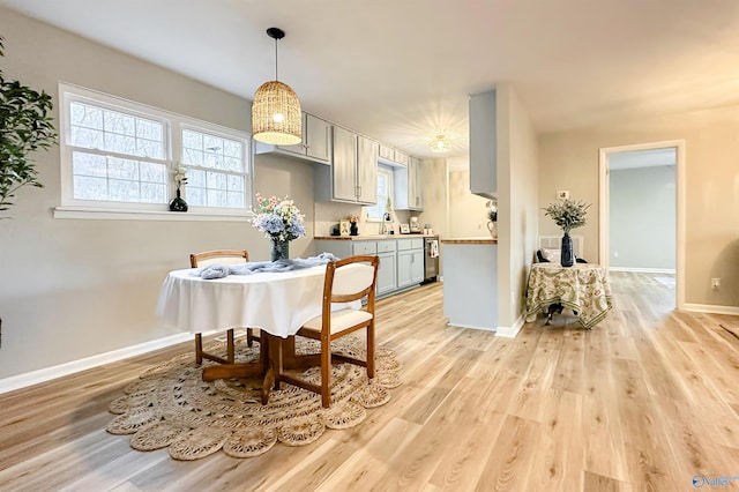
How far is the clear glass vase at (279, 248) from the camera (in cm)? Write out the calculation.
Edges: (277, 239), (277, 260)
True size ≈ 15.0 cm
Apparent size = 260 - 239 = 21 px
Focal length ≈ 350 px
Depth = focal length * true size / apparent size = 350 * 15.0 / 21 = 250.0 cm
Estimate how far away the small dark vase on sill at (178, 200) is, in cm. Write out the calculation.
Edges: (178, 188), (178, 212)
True size ≈ 22.7 cm
Apparent size = 212 - 188 = 24 px
Depth = focal length * true size / apparent size = 350 * 22.7 / 24 = 331.0 cm
